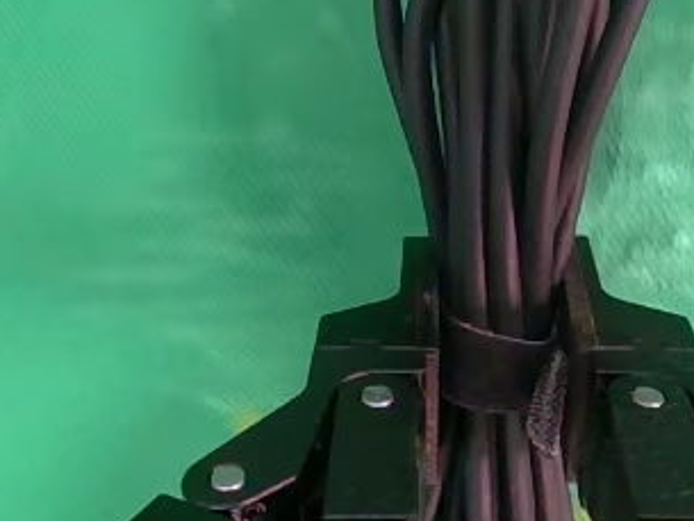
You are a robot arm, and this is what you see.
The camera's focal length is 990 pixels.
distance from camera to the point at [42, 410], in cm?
Approximately 18.7 cm.

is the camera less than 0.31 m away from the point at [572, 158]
Yes.

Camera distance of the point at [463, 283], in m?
Approximately 0.145 m.

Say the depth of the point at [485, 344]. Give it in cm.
Approximately 14.2 cm.

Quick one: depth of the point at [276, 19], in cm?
Approximately 16.2 cm.

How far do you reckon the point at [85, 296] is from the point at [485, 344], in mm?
Approximately 76 mm.

